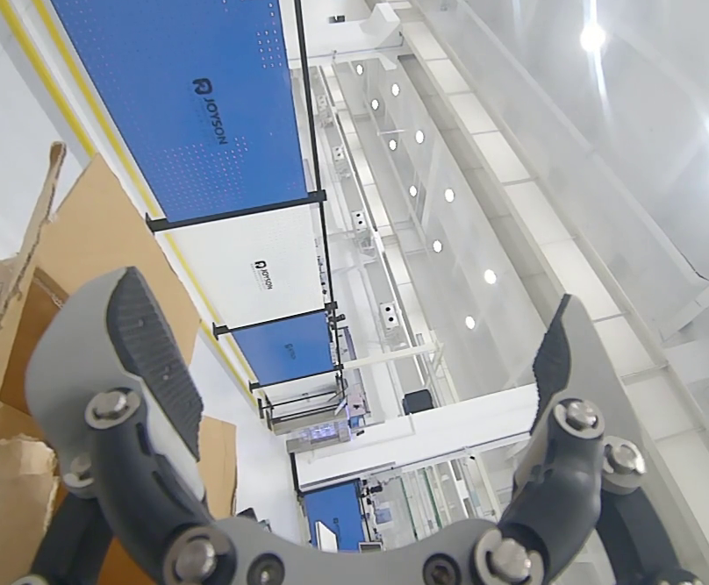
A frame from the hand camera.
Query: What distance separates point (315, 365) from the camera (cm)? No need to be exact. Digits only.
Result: 446
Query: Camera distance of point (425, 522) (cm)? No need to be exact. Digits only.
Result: 672
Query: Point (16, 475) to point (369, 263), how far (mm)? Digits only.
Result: 7613
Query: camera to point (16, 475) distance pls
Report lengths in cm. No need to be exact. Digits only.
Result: 17
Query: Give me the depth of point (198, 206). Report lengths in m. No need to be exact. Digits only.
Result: 2.58
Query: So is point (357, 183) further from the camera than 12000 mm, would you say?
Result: no
